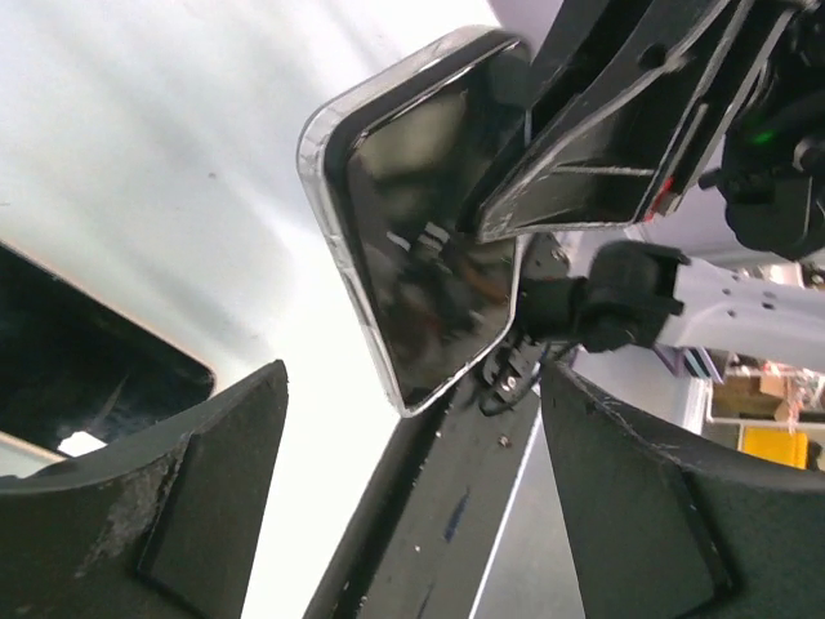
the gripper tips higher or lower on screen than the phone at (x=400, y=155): Lower.
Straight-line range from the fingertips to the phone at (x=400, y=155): 62 millimeters.
